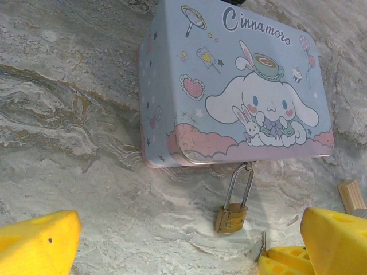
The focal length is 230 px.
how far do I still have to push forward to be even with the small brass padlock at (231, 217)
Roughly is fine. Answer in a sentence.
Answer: Along the gripper's pointing direction, the small brass padlock at (231, 217) lies ahead of the fingertips by 9 centimeters.
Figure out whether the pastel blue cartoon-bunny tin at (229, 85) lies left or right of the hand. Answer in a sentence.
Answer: Relative to the end effector, the pastel blue cartoon-bunny tin at (229, 85) falls on the right.
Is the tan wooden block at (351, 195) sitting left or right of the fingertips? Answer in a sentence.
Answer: From the hand's current position, the tan wooden block at (351, 195) is to the right.
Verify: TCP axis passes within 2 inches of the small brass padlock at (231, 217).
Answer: no
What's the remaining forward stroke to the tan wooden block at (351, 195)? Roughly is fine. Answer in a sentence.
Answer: Only counting the approach direction, the tan wooden block at (351, 195) is forward of the fingertip plane by 19 centimeters.
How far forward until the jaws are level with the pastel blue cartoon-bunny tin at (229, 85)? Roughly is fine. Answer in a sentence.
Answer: Only counting the approach direction, the pastel blue cartoon-bunny tin at (229, 85) is forward of the fingertip plane by 10 centimeters.
